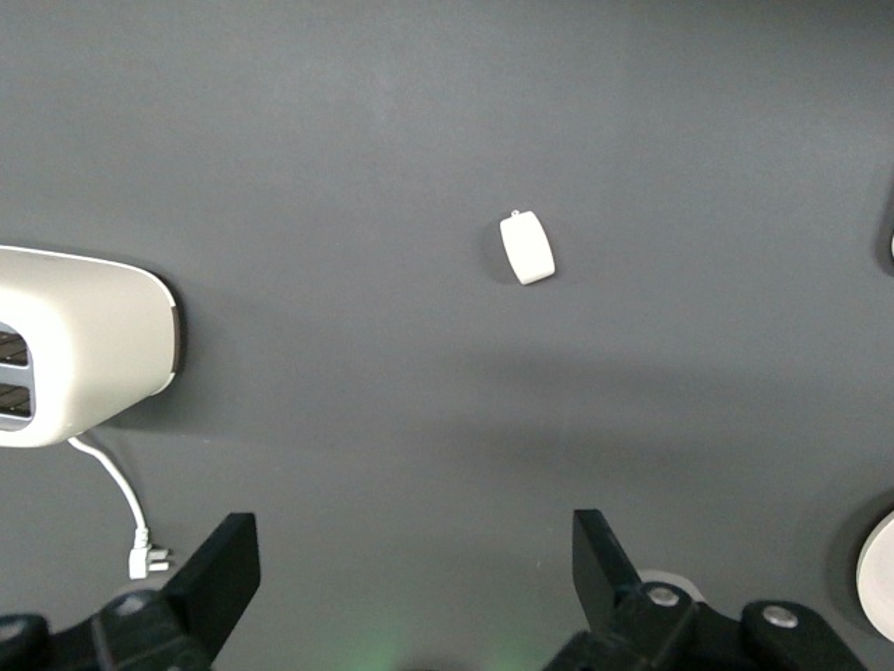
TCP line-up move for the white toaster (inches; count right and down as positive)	-10.9, -1.5
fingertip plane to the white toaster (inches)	9.9
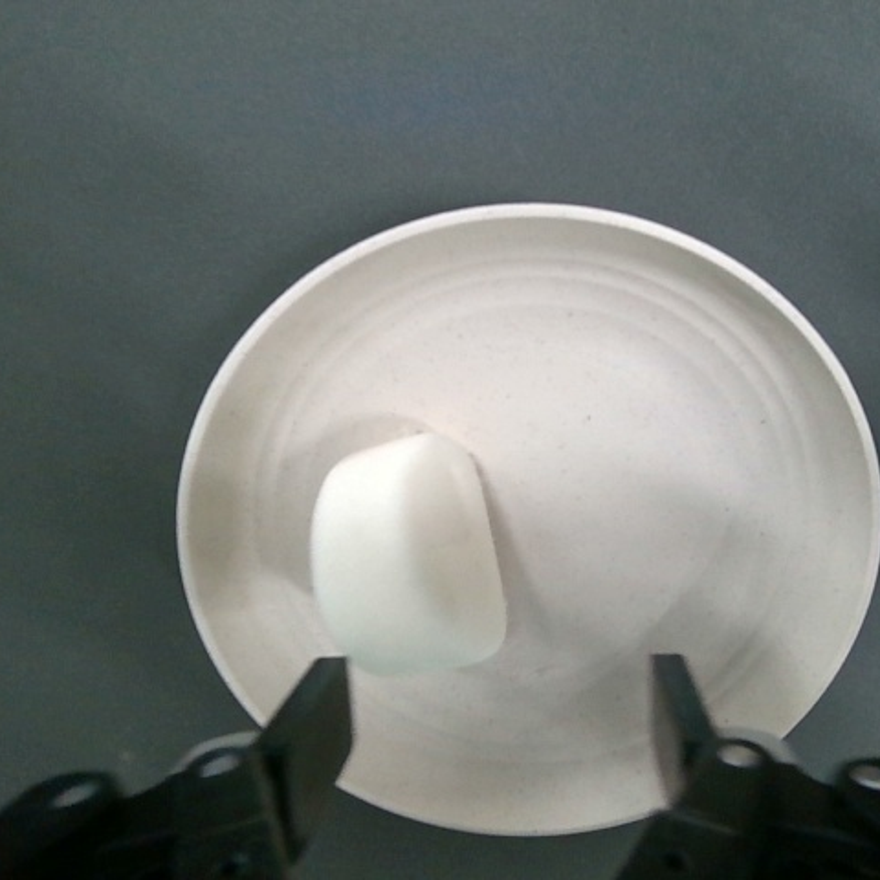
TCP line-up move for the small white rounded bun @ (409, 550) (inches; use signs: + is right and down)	-1.0, -1.3
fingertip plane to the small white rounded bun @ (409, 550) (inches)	0.8
